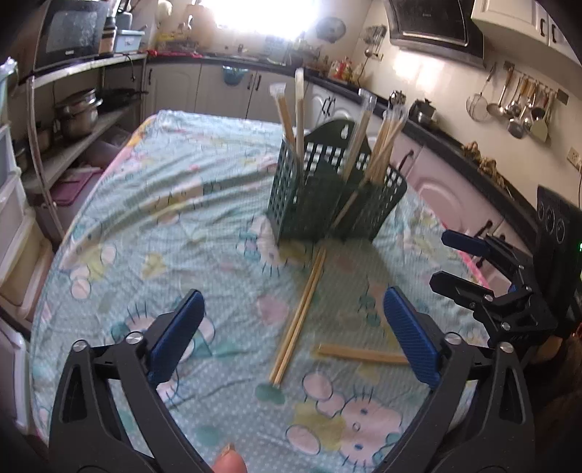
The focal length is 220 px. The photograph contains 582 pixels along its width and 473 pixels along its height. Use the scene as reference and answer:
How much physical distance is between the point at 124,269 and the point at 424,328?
27.0 centimetres

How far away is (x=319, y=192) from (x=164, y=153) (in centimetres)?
33.7

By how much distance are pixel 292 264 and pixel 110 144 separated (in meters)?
1.275

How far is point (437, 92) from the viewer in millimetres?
980

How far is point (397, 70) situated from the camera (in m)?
1.252

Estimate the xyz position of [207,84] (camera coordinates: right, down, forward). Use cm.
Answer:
(-59.0, -104.6, 125.8)

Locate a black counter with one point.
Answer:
[455, 145]

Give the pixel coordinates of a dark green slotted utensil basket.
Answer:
(327, 196)

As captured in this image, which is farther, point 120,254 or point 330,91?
point 330,91

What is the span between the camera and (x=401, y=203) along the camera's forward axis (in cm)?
49.0

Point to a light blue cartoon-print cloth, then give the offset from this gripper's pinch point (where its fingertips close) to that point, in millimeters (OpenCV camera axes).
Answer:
(163, 218), offset (-170, -53, 137)

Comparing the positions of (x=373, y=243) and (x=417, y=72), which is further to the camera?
(x=417, y=72)

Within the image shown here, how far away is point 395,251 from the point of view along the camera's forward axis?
35.4cm

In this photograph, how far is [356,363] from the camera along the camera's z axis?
197 millimetres

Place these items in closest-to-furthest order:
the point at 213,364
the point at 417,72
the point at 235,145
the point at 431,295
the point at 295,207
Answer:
the point at 213,364
the point at 295,207
the point at 431,295
the point at 235,145
the point at 417,72

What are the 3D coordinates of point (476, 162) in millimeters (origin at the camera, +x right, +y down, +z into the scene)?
(848, -315, 722)

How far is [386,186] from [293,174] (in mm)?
133

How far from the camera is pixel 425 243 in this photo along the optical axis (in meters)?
0.404

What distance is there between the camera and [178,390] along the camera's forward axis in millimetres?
136

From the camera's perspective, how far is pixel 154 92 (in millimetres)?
1158
